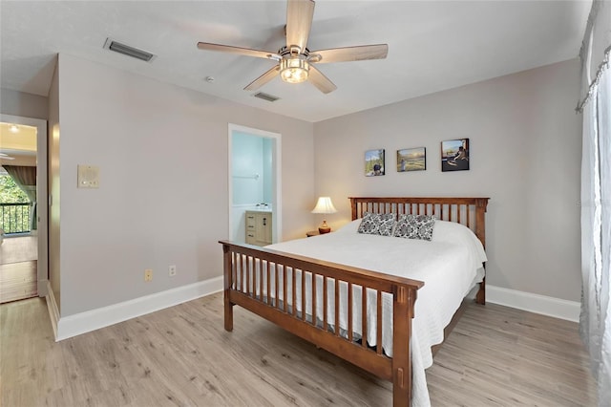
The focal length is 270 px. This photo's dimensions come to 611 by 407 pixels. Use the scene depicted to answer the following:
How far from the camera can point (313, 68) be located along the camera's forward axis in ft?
6.80

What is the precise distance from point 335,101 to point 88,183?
2973mm

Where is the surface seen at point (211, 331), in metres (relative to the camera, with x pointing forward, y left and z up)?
(2.47, 0.86, -1.16)

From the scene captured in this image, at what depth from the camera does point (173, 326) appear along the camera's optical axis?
2570mm

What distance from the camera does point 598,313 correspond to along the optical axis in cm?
173

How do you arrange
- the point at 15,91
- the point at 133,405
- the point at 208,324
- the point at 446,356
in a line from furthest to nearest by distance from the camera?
the point at 15,91 > the point at 208,324 > the point at 446,356 > the point at 133,405

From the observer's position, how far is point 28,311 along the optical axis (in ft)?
9.43

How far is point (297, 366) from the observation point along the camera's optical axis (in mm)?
1949

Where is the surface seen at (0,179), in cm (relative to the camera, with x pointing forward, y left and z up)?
(862, 967, 77)

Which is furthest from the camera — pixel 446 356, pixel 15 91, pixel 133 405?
pixel 15 91

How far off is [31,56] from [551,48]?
4557 mm

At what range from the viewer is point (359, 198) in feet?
13.6

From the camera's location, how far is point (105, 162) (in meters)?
2.62

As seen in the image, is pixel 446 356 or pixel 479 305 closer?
pixel 446 356

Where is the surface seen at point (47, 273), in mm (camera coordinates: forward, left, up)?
(3400, 3230, -878)

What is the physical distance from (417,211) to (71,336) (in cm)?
386

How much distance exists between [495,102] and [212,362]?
12.3 ft

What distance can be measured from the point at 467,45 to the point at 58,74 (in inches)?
140

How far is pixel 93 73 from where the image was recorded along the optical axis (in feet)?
8.32

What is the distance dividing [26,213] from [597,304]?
12.2 metres

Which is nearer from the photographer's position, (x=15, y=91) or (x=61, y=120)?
(x=61, y=120)

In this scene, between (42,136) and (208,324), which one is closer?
(208,324)

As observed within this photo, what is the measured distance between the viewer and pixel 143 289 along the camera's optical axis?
9.43 feet
